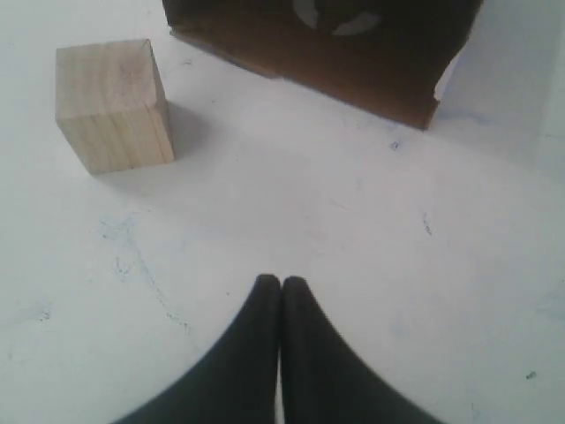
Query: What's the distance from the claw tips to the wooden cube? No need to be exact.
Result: 196mm
